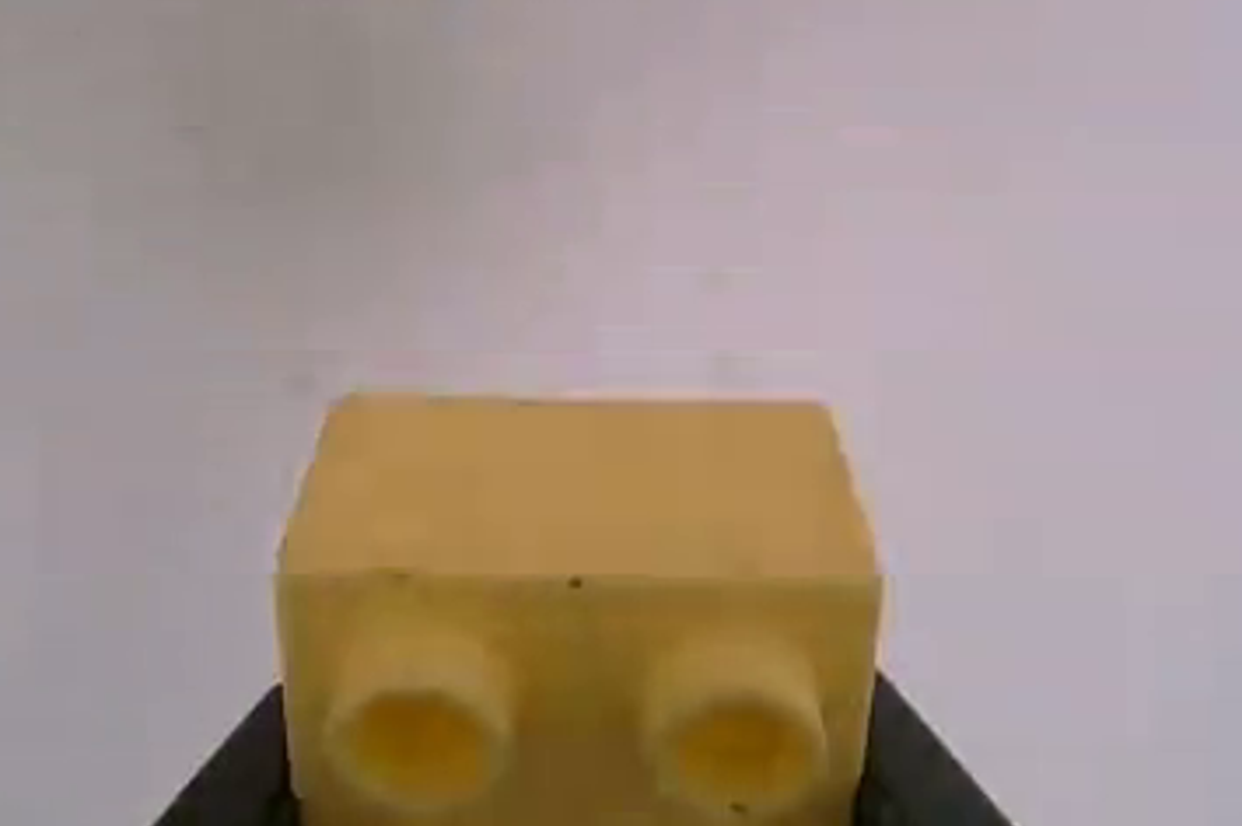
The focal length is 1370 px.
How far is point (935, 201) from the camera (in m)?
0.193
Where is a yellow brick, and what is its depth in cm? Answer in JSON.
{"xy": [582, 624], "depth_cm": 7.3}
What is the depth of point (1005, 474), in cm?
20.7
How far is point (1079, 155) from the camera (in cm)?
19.5
